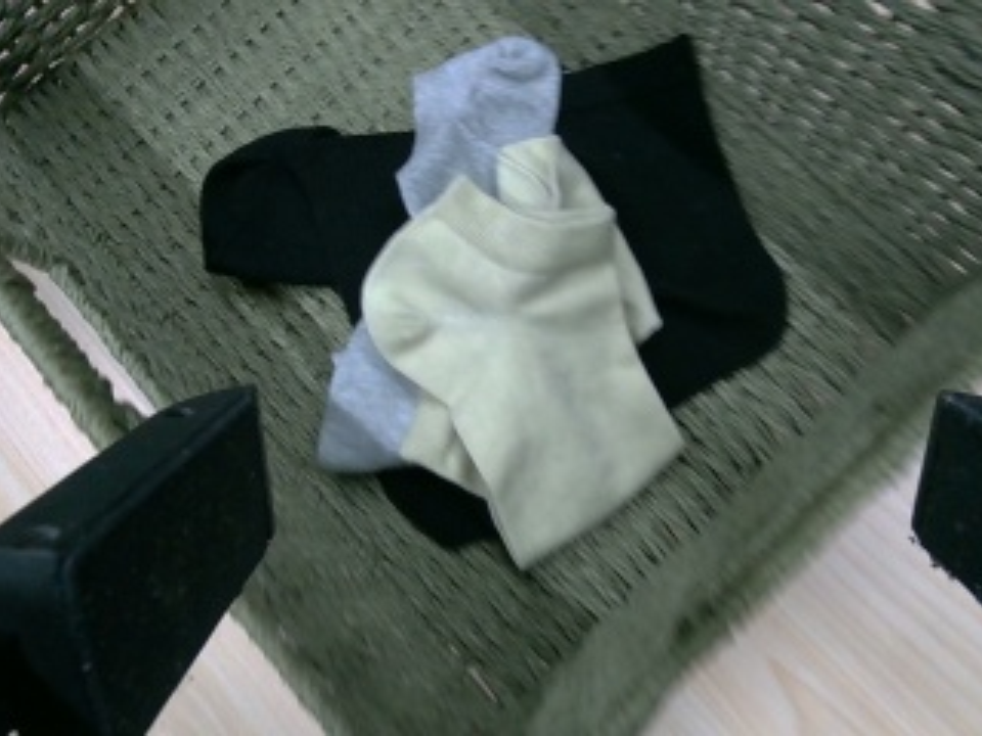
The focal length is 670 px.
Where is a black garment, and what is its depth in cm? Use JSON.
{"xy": [302, 207], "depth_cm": 29.2}
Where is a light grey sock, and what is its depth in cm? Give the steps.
Location: (486, 99)
Edge pixels: (415, 137), (558, 101)
Span in pixels = sqrt((558 - 415)**2 + (137 - 101)**2) = 147 px
True span ~ 6.5 cm
Depth = focal length * true span / span in pixels = 670 * 6.5 / 147 = 29.6 cm
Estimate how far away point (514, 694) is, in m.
0.260
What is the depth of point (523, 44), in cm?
28.7
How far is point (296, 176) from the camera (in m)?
0.291
